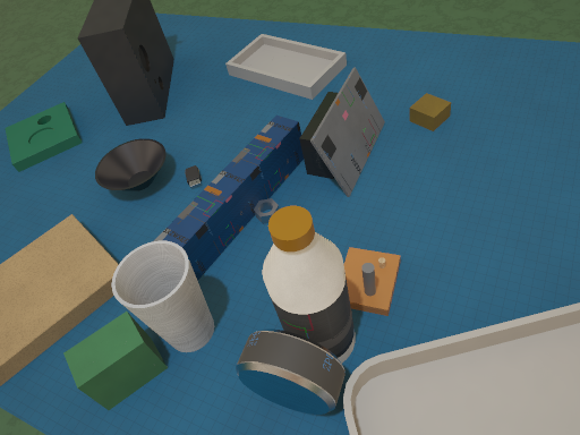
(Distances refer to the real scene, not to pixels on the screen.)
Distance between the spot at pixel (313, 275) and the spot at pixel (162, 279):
7.2 inches
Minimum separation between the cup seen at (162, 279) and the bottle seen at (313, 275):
2.7 inches
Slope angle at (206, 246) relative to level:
90 deg
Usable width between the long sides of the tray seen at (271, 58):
3.1 inches
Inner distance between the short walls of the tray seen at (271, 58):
6.0 inches
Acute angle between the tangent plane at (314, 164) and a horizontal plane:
90 deg
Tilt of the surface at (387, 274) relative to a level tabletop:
1 deg
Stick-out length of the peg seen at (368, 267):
1.6 inches
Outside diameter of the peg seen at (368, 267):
0.4 inches
